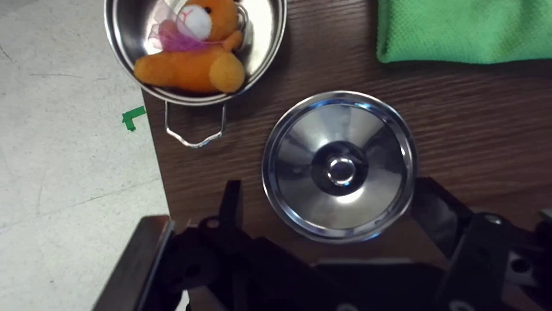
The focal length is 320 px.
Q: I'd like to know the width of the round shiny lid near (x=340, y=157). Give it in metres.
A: 0.098 m.
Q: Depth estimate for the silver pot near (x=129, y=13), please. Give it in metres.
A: 0.187 m.
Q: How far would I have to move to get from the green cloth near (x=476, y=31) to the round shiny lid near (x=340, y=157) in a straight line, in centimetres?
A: 10.2 cm.
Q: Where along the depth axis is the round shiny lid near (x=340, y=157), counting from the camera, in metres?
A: 0.205 m.
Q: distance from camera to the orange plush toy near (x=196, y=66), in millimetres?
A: 175 mm.
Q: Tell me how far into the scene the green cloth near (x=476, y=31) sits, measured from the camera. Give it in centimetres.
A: 17.3 cm.
